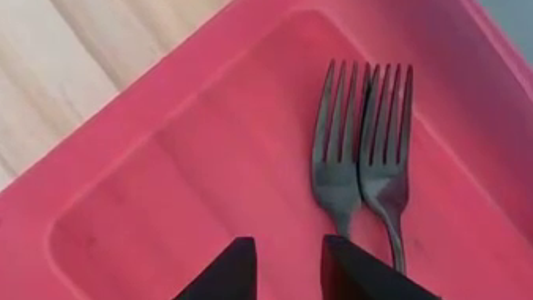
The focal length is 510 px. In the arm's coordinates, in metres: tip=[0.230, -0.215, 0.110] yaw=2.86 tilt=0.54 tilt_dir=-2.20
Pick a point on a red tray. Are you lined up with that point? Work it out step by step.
Red tray: at (218, 150)
Going straight down, the gripper lands at: (217, 250)
Offset right in the picture ≈ 0.000 m
Offset up in the picture ≈ 0.044 m
Picture right, in the arm's axes = (cos(yaw), sin(yaw)) = (cos(2.86), sin(2.86)) = (-0.961, 0.278)
Picture up, in the arm's axes = (-sin(yaw), cos(yaw)) = (-0.278, -0.961)
Move = offset right × picture right + offset up × picture up = 0.000 × (-0.961, 0.278) + 0.044 × (-0.278, -0.961) = (-0.012, -0.042) m
Goal = tip + move = (0.230, -0.215) + (-0.012, -0.042) = (0.218, -0.257) m
Distance to move = √((-0.012)² + (-0.042)²) = 0.044 m
Lined up (within 0.02 m)? 0.044 ≥ 0.02, so no
